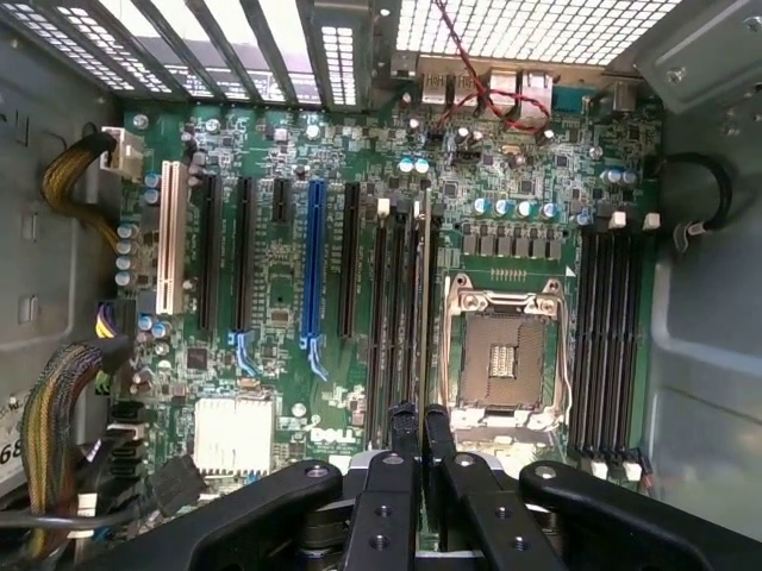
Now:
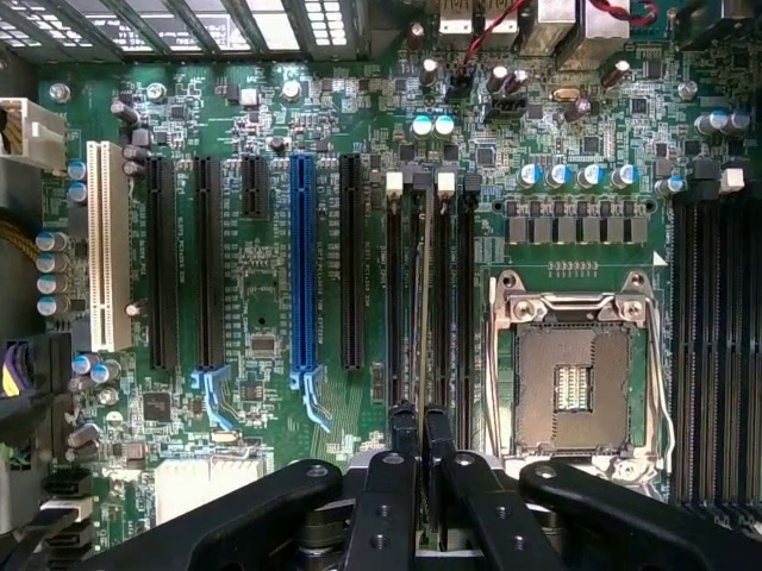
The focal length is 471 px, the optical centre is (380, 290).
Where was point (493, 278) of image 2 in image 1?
[449, 278]
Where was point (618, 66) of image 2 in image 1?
[546, 133]
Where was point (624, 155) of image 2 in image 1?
[549, 195]
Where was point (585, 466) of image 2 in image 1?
[508, 418]
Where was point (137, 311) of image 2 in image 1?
[190, 286]
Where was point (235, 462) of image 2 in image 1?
[254, 401]
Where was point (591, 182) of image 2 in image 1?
[523, 214]
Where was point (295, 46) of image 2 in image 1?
[318, 102]
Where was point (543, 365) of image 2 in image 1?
[483, 343]
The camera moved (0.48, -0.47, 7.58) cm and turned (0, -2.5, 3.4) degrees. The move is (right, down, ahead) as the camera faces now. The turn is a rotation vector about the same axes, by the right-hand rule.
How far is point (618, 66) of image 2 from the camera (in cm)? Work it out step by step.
Match in image 1: (546, 133)
Lens distortion: small
Corrected for the turn = (546, 133) rotated by (0, 2.5, -3.4) degrees = (560, 120)
Parallax in x = 560 − 618 = -58 px
Pixels from centre = 560 − 380 = 180 px
Depth = (focal length × move right − pixels from centre × move ahead) ÷ parallax = (471 × 0.48 − 180 × 7.58) ÷ (-58) = (226.08 − 1364.4) ÷ (-58) = -1138.32 ÷ (-58) = 19.6 cm
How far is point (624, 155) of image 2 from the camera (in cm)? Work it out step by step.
Match in image 1: (549, 195)
Lens distortion: small
Corrected for the turn = (549, 195) rotated by (0, 2.5, -3.4) degrees = (566, 183)
Parallax in x = 566 − 624 = -58 px
Pixels from centre = 566 − 380 = 186 px
Depth = (focal length × move right − pixels from centre × move ahead) ÷ parallax = (471 × 0.48 − 186 × 7.58) ÷ (-58) = (226.08 − 1409.88) ÷ (-58) = -1183.8 ÷ (-58) = 20.4 cm
